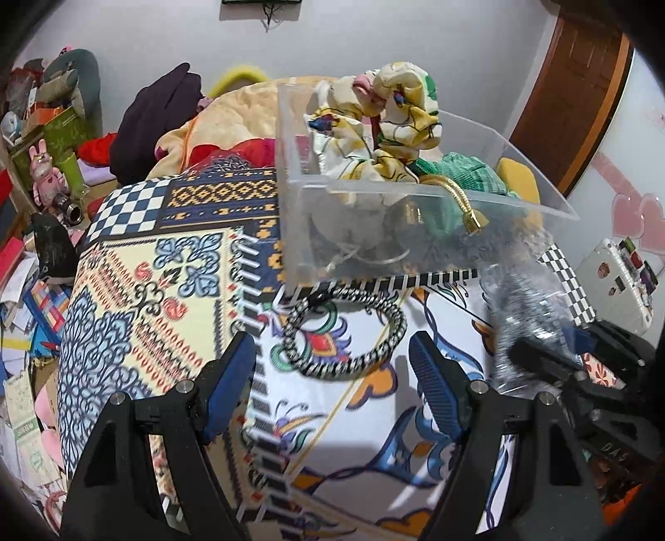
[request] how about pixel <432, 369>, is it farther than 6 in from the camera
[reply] No
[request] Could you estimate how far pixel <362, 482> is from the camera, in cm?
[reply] 9.0 cm
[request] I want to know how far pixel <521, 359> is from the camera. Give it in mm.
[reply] 112 mm
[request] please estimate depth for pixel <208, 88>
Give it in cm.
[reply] 103.2 cm
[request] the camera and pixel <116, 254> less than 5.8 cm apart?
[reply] No
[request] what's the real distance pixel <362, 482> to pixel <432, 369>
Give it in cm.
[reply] 6.9 cm
